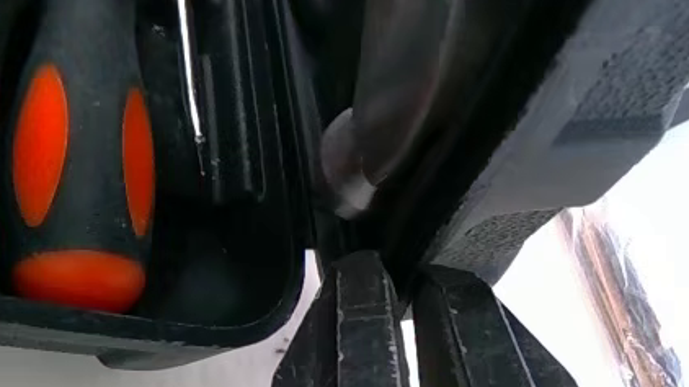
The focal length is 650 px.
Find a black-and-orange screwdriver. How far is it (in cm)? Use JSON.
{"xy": [79, 162], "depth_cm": 11.2}
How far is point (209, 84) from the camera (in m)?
0.159
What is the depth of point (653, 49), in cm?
7.4
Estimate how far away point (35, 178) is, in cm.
10.9
